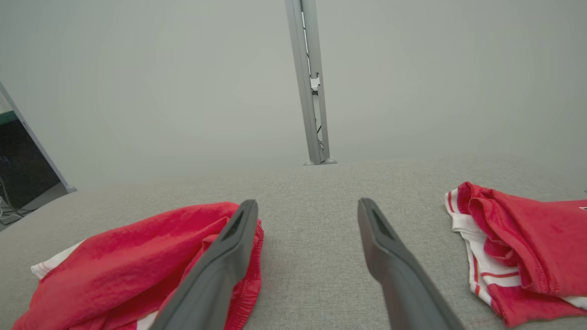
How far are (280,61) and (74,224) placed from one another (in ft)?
1.877

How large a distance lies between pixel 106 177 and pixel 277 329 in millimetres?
1015

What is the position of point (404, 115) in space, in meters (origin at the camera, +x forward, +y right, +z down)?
(0.702, 0.314, -0.138)

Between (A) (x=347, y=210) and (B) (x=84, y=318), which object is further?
(A) (x=347, y=210)

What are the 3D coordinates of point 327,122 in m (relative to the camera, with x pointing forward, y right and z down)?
(0.749, 0.099, -0.125)

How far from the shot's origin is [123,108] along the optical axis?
0.809 meters

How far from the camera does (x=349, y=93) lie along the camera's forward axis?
0.700 metres

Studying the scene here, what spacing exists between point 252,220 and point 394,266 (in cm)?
5.2

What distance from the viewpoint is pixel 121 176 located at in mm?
937

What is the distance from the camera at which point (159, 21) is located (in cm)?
68.2

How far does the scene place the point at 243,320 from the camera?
21.5cm

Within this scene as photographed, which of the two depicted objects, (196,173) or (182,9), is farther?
(196,173)

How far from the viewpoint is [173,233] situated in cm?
26.0

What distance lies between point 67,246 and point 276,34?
613mm

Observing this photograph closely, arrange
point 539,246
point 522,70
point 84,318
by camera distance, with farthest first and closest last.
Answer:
point 522,70
point 84,318
point 539,246

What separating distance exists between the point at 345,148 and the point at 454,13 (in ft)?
1.371

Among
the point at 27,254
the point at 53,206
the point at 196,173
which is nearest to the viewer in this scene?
the point at 27,254

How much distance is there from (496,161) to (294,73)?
50.8cm

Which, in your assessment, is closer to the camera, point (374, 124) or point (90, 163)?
point (374, 124)

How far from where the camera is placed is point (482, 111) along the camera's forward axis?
0.664m

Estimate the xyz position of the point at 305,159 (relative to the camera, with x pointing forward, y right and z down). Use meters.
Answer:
(0.805, 0.039, -0.017)

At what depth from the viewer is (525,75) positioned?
605 mm

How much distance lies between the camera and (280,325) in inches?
8.38
